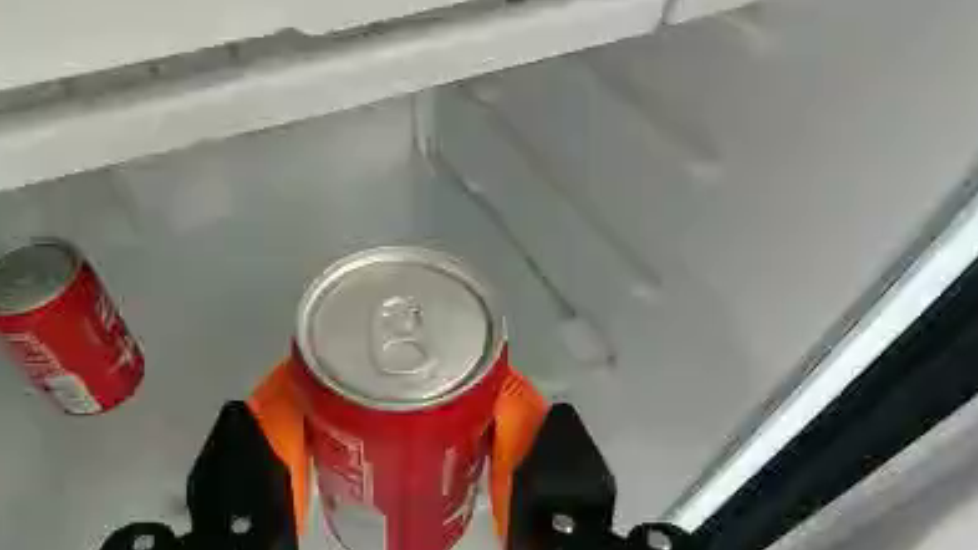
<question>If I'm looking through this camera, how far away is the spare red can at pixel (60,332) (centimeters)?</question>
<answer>30.9 centimeters.</answer>
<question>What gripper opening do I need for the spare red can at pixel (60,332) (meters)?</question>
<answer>Around 0.061 meters across.</answer>
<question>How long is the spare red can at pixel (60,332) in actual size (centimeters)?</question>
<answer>About 10.5 centimeters.</answer>
